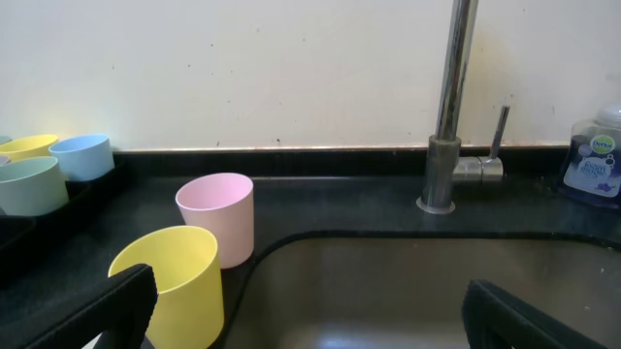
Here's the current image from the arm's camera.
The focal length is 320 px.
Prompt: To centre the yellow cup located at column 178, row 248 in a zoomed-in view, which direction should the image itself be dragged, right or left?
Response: right

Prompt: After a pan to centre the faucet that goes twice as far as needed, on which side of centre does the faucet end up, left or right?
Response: left

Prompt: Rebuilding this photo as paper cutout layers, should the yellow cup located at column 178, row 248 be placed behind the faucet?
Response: no

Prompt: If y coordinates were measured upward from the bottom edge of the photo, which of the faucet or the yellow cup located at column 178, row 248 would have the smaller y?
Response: the yellow cup

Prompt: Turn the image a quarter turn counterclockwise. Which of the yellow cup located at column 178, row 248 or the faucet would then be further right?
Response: the yellow cup

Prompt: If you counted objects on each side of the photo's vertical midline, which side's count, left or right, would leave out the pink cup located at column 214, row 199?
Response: right

